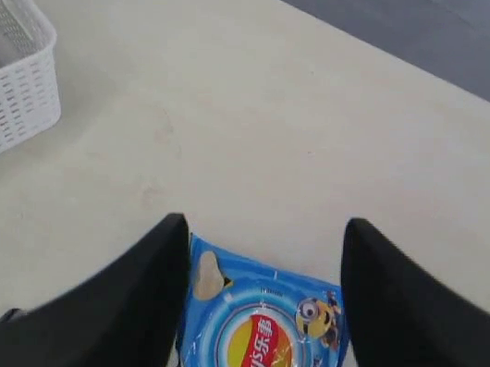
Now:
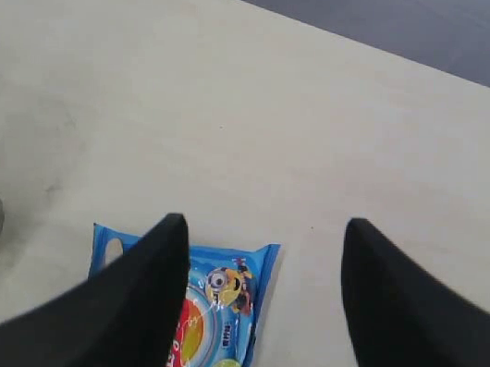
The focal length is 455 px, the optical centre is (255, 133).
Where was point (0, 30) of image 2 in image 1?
[109, 31]
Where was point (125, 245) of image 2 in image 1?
[220, 259]
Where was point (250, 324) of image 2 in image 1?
[336, 360]
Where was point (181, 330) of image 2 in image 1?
[269, 357]
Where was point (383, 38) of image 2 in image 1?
[453, 76]
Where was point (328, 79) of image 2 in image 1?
[416, 117]
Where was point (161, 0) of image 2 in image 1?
[258, 19]
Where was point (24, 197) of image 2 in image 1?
[122, 196]
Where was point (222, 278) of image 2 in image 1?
[313, 309]
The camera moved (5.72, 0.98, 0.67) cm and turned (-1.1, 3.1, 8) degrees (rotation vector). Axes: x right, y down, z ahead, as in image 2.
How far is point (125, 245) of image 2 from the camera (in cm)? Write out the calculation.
In image 1: (220, 259)
Lens distortion: small
Corrected for the turn = (220, 259) rotated by (1.1, -3.1, -8) degrees = (213, 256)
Disparity in x = 213 - 125 = 88 px
Pixels from centre = 213 - 255 = -42 px
Depth = (focal length * move right - pixels from centre * move ahead) / disparity = (455 * 5.72 - (-42) * 0.67) / 88 = (2602.6 - (-28.14)) / 88 = 2630.74 / 88 = 29.9 cm
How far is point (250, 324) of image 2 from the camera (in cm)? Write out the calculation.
In image 1: (336, 360)
Lens distortion: small
Corrected for the turn = (336, 360) rotated by (1.1, -3.1, -8) degrees = (340, 336)
Disparity in x = 340 - 250 = 90 px
Pixels from centre = 340 - 255 = 85 px
Depth = (focal length * move right - pixels from centre * move ahead) / disparity = (455 * 5.72 - 85 * 0.67) / 90 = (2602.6 - 56.95) / 90 = 2545.65 / 90 = 28.3 cm
